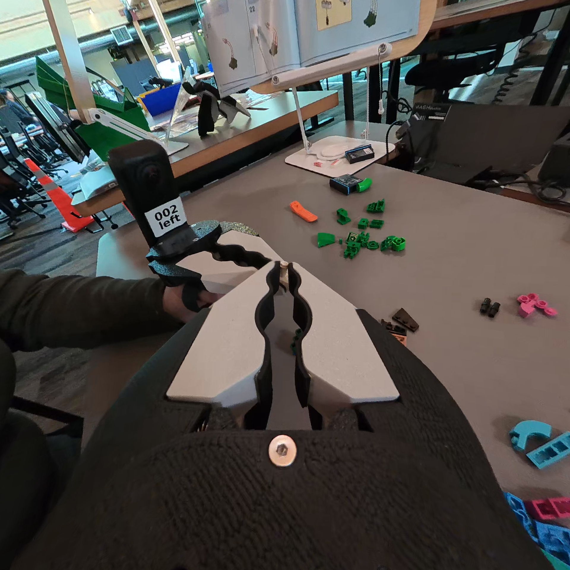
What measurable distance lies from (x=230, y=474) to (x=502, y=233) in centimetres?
37.3

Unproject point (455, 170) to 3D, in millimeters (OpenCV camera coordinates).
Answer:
(295, -198, 414)

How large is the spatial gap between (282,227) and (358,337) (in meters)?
0.350

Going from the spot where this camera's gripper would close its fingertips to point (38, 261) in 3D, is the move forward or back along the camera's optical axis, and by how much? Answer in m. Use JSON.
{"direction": "forward", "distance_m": 2.197}

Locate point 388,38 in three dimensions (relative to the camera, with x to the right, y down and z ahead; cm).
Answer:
(17.1, -40.9, 39.7)

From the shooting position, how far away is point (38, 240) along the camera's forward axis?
274.4 centimetres

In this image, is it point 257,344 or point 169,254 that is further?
point 169,254

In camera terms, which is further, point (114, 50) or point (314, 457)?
point (114, 50)

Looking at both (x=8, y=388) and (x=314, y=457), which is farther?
(x=8, y=388)

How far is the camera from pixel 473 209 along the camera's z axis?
32.6 centimetres

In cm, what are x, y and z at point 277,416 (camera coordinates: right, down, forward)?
(-0.7, 11.5, 20.9)

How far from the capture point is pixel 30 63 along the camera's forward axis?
441.0cm

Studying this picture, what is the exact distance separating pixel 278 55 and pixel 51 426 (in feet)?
5.267

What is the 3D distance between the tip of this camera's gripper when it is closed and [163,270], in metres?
0.108

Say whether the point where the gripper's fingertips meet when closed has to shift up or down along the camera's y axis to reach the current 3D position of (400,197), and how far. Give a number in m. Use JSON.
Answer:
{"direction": "up", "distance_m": 0.127}

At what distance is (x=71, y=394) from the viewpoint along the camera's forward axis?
1.161 metres

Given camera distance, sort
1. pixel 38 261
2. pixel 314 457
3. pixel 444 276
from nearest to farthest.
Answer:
1. pixel 314 457
2. pixel 444 276
3. pixel 38 261

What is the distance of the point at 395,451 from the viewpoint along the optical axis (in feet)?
0.164

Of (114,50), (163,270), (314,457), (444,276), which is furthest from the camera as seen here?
(114,50)

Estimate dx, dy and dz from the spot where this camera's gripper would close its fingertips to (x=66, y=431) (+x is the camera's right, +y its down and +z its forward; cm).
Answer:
(-32.7, 23.3, 20.6)

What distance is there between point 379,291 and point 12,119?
284.68 inches

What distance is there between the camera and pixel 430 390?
66 mm

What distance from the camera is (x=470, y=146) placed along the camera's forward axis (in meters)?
0.425

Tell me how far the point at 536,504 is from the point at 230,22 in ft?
2.407

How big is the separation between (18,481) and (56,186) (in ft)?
10.617

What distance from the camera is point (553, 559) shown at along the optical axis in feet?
0.396

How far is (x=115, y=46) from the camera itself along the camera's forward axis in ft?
15.648
